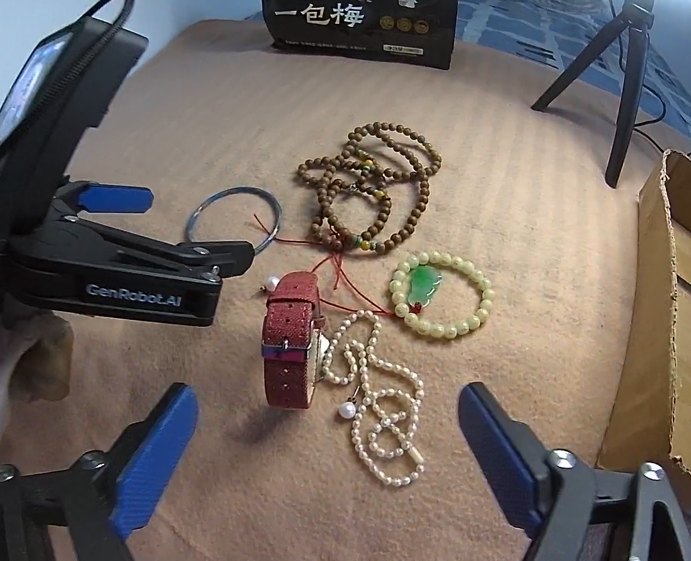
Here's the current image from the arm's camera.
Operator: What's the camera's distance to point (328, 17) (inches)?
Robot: roughly 13.4 inches
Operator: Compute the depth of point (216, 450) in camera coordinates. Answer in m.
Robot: roughly 0.161 metres
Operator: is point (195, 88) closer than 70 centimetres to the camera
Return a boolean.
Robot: true
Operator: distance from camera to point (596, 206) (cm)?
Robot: roughly 23.9 centimetres
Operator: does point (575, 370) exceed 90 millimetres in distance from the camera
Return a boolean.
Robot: true
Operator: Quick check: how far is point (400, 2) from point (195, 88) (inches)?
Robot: roughly 10.4 inches
